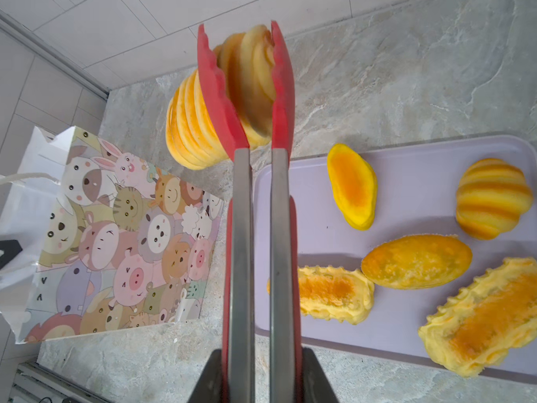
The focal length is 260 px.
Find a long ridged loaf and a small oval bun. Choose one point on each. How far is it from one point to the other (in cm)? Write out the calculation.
Long ridged loaf: pixel (190, 125), depth ~ 14.8 cm
Small oval bun: pixel (352, 187), depth ~ 37.2 cm
Gap in the image plane ~ 16.7 cm
Depth gap = 37.2 - 14.8 = 22.4 cm
Straight-line distance = sqrt(gap in the image plane**2 + depth gap**2) = sqrt(16.7**2 + 22.4**2) = 27.9 cm
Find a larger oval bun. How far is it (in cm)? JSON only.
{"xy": [415, 260], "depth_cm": 30.7}
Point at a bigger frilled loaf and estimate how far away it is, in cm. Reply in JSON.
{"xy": [491, 318], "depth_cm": 27.4}
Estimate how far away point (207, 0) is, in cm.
52.9
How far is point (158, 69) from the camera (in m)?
0.716
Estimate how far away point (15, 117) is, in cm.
65.2
